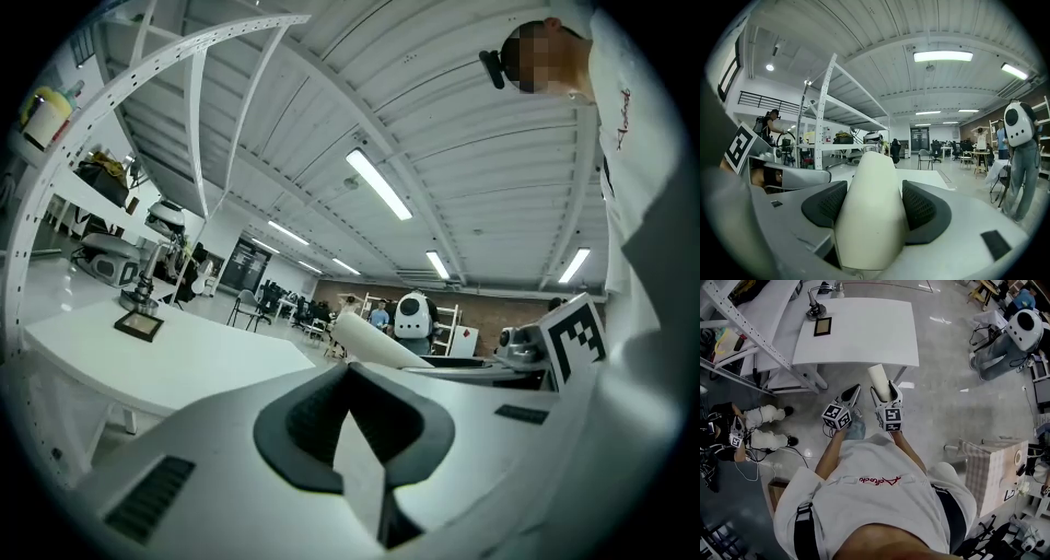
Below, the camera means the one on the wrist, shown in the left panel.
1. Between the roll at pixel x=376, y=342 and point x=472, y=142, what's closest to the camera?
The roll at pixel x=376, y=342.
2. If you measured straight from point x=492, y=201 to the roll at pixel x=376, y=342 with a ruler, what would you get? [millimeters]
~2669mm.
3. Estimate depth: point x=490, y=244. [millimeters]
~2458mm.
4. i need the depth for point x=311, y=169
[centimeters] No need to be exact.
~232cm.
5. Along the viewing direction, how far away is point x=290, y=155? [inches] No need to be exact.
~83in.
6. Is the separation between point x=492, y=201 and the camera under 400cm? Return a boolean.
True
